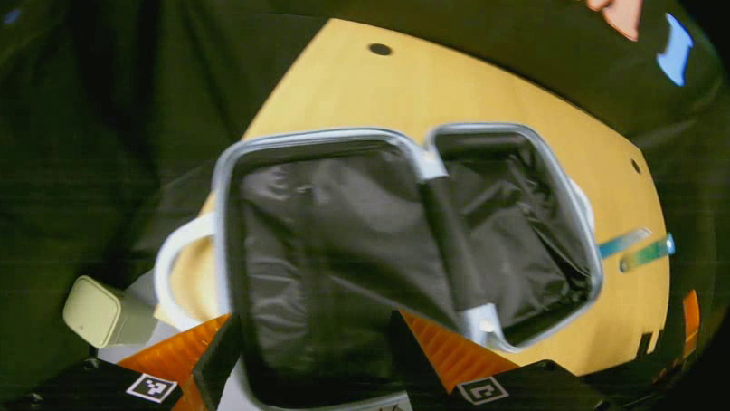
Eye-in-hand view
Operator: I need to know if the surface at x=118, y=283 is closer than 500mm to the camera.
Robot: no
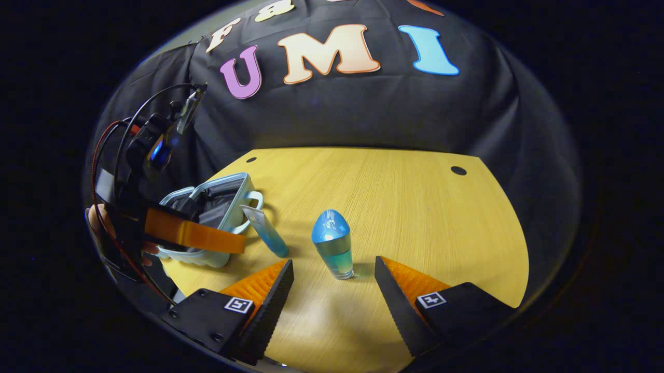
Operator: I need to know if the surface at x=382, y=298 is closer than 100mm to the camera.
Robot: no
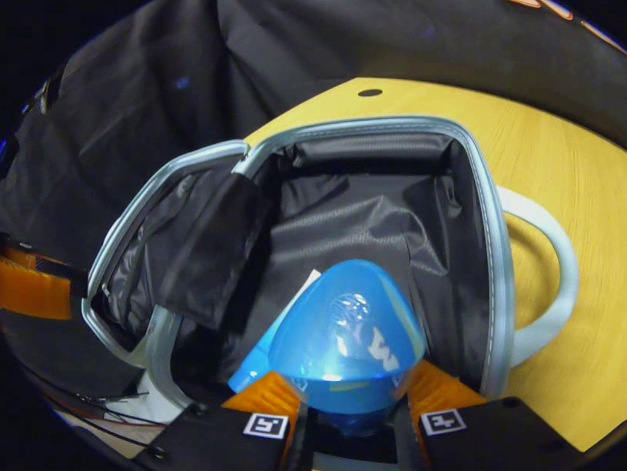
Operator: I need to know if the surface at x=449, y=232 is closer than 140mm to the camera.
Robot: no
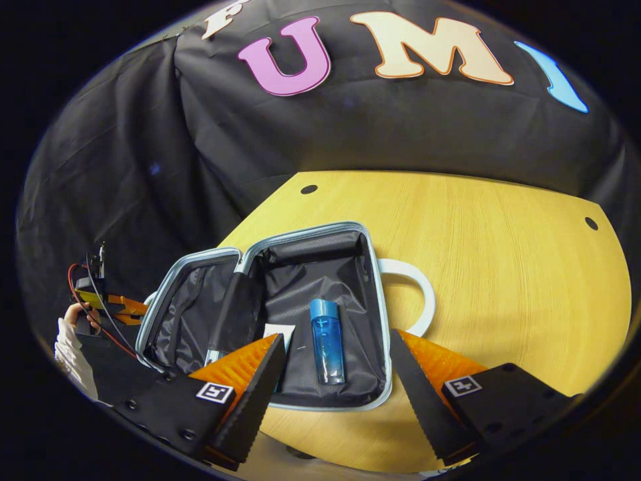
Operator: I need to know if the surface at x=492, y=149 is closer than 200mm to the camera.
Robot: no
